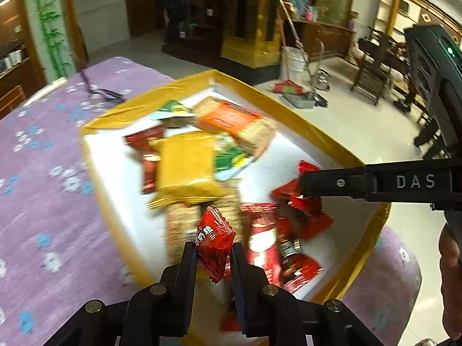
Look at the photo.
the yellow packet measured width	5 cm
the red candy depth value	11 cm
camera range to the orange biscuit pack	25 cm
